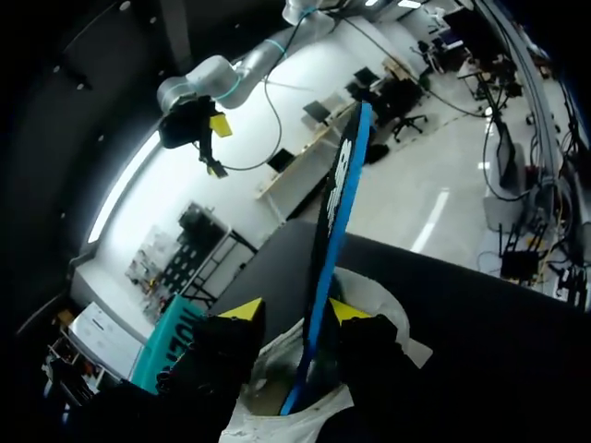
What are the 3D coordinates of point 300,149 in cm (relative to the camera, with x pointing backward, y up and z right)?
(-297.1, 125.1, 7.3)

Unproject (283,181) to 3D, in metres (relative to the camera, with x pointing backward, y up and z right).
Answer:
(-3.005, 0.712, -0.205)

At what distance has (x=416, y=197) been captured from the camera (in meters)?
1.376

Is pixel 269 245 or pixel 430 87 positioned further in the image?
pixel 430 87

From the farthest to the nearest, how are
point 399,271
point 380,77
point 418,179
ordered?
point 380,77
point 418,179
point 399,271

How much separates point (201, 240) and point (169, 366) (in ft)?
7.807

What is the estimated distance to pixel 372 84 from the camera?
3030 mm

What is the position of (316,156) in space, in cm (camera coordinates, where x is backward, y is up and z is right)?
(-311.2, 117.8, 33.8)

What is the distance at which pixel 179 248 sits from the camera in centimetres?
230.6

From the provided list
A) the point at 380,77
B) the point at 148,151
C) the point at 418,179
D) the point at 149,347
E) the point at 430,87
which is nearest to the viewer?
the point at 149,347

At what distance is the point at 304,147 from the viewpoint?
2741mm

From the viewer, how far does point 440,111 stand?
185.4 centimetres

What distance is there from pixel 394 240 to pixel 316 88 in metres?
3.110

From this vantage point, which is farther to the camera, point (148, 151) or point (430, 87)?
point (430, 87)

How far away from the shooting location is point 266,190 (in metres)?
2.416

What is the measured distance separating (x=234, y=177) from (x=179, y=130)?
262.3 cm

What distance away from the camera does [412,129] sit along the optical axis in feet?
7.119

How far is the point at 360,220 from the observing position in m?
1.824

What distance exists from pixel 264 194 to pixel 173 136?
215.8cm

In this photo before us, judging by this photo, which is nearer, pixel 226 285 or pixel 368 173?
pixel 368 173

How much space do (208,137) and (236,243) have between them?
9.005 feet

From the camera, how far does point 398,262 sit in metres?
0.226

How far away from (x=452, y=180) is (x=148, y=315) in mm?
4473
